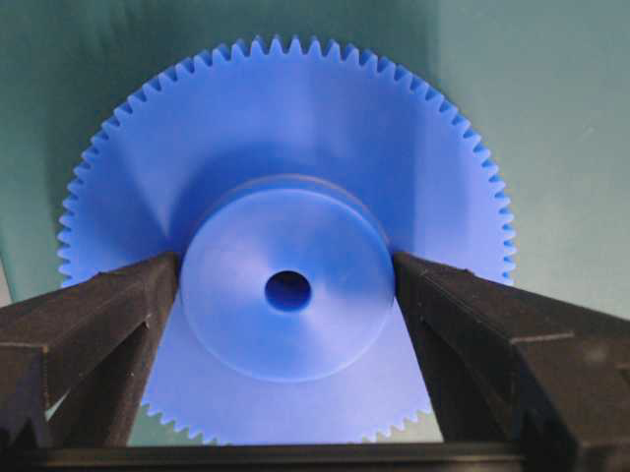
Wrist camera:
I'd like the distance from the camera to the surface at 294,58. Measure in centimeters. Just the number.
15.5
depth of the surface at 466,307
Measure in centimeters. Just the number.
11.2
How much farther away does the surface at 171,55 sit than the surface at 429,280, in centimeters? Just the number.
3.7
need distance the surface at 390,126 to the surface at 357,363
Measure in centimeters. Just the number.
6.7
Say the depth of the surface at 357,363. Measure in centimeters. Just the number.
17.7
Distance between the surface at 294,58 and the surface at 220,208 please
Measure in centimeters. Just the number.
4.2
Report the depth value at the surface at 220,208. Measure in centimeters. Just the number.
15.5
